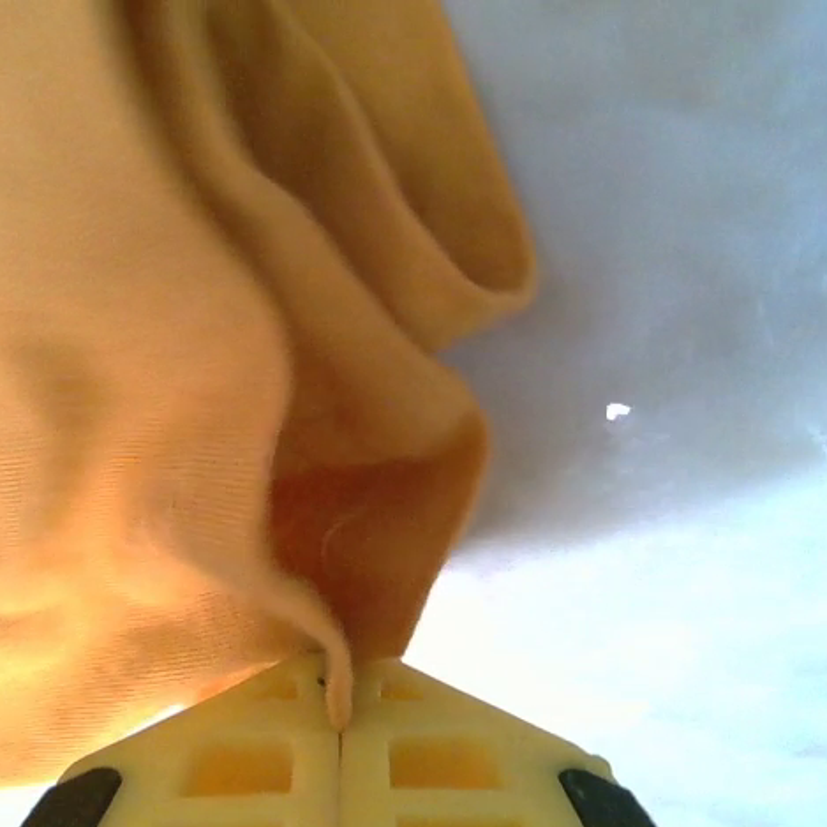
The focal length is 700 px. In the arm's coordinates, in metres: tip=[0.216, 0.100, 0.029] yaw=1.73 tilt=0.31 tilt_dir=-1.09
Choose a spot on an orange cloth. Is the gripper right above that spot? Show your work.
Orange cloth: pixel (120, 265)
Where the gripper would land: (363, 636)
Error right in the picture ≈ -0.035 m
Error up in the picture ≈ 0.050 m
Picture right, in the arm's axes = (cos(yaw), sin(yaw)) = (cos(1.73), sin(1.73)) = (-0.159, 0.987)
Picture up, in the arm's axes = (-sin(yaw), cos(yaw)) = (-0.987, -0.159)
Move = error right × picture right + error up × picture up = -0.035 × (-0.159, 0.987) + 0.050 × (-0.987, -0.159) = (-0.044, -0.042) m
Goal = tip + move = (0.216, 0.100) + (-0.044, -0.042) = (0.172, 0.058) m
Distance to move = √((-0.044)² + (-0.042)²) = 0.061 m
Lined up (within 0.02 m)? 0.061 ≥ 0.02, so no
